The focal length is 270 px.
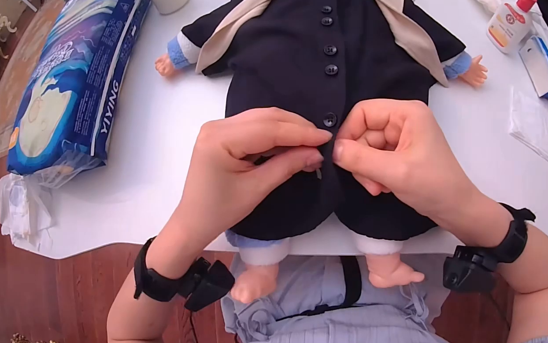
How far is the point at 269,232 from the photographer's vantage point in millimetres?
235

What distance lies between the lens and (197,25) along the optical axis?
0.319m

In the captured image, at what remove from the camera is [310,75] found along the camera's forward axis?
204 millimetres

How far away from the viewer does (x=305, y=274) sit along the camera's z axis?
0.373 meters

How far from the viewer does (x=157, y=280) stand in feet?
0.683

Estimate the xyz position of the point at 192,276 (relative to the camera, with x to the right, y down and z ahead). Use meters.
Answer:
(-0.079, 0.096, 0.233)

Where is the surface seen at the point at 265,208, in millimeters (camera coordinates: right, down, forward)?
(-7, 32, 230)

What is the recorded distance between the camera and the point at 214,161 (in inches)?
6.63

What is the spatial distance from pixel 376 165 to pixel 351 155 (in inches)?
0.74

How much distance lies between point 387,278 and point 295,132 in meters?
0.172

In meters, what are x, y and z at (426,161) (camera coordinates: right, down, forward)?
(0.095, -0.009, 0.149)

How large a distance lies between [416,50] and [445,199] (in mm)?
203

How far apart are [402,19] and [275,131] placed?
0.225 meters

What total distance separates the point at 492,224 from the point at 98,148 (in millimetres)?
444

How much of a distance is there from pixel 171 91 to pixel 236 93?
14.8cm

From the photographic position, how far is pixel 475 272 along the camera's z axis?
170 mm

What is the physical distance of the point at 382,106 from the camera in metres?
0.172

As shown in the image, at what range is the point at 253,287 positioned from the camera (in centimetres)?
22.9
